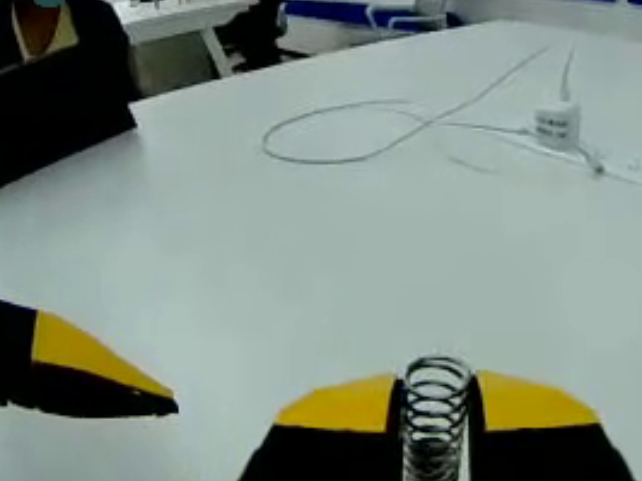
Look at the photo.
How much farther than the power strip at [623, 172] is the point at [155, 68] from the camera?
2413 mm

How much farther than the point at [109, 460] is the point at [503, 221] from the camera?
130 mm

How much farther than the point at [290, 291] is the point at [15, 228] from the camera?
100 mm

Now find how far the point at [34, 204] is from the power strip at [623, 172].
531 mm

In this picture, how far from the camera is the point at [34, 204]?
435 mm

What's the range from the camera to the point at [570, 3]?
1950 mm

